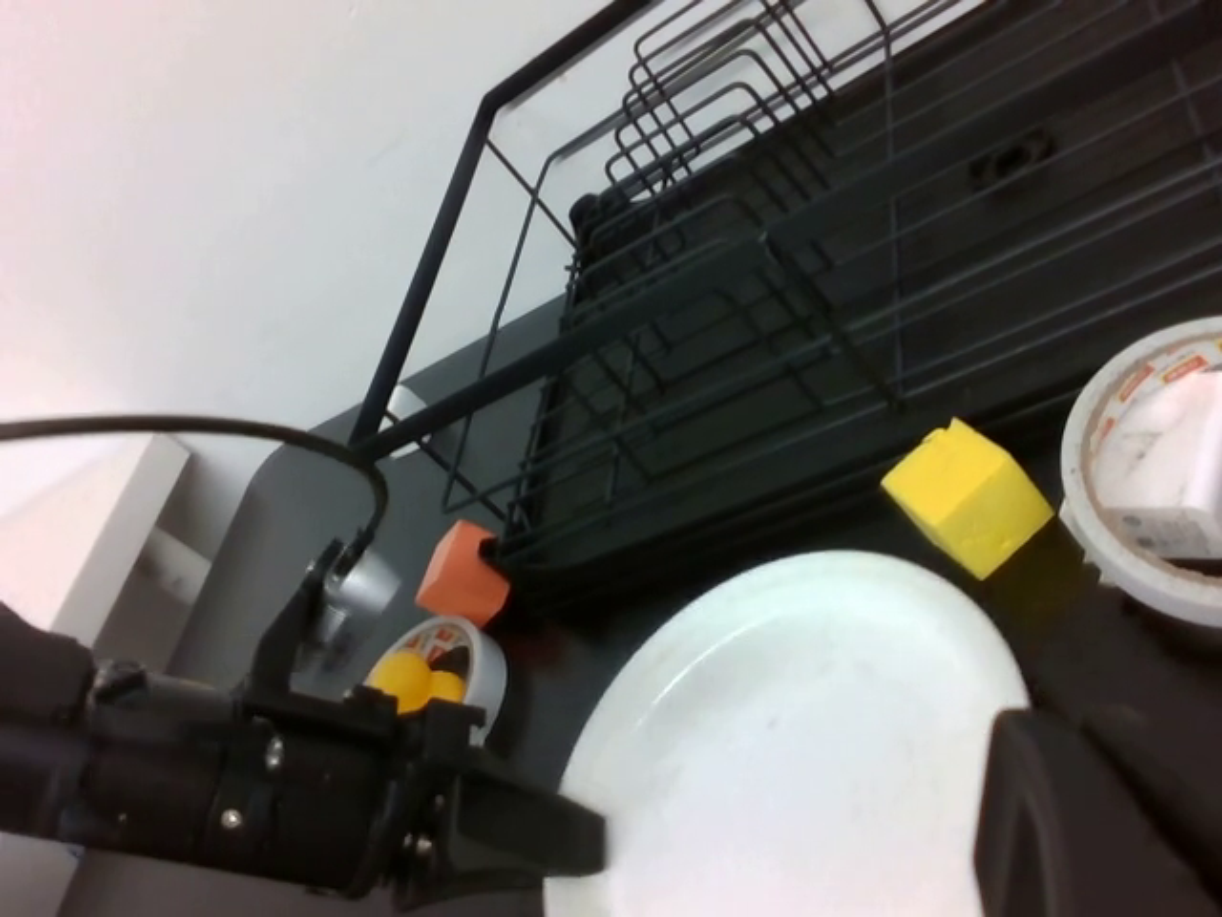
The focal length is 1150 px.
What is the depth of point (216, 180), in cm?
80.0
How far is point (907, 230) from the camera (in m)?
0.534
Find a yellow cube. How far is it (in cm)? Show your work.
Position in the image: (957, 486)
Edge pixels: (920, 443), (1017, 549)
Size in the image = √((1017 - 920)² + (549 - 443)²) = 144 px
Actual size ≈ 4.9 cm
Depth = focal length · actual size / size in the image = 1150 · 4.9 / 144 = 39.1 cm
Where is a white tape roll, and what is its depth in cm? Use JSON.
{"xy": [1177, 352], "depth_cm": 37.6}
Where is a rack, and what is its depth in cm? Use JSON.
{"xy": [1028, 201], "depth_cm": 50.2}
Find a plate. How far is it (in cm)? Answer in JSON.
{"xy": [783, 753], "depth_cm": 41.0}
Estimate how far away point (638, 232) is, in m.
0.698
